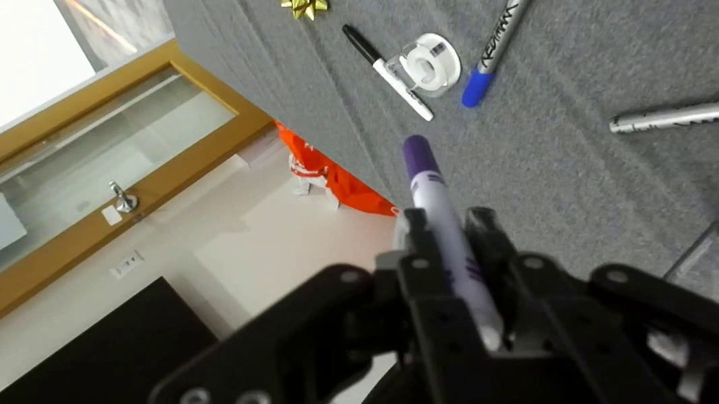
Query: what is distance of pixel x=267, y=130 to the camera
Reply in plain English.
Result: It's 2.50 meters away.
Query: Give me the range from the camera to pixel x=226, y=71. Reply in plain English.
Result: About 0.88 meters from the camera.
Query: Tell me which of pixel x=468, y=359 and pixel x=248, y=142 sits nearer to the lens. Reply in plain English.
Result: That would be pixel x=468, y=359.
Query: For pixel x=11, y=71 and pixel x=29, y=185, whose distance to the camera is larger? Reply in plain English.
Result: Pixel x=11, y=71, it's more distant.
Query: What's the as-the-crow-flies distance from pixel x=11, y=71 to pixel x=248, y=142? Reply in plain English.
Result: Close to 2.71 meters.
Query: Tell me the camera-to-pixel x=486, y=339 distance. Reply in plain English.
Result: 0.13 meters or so.
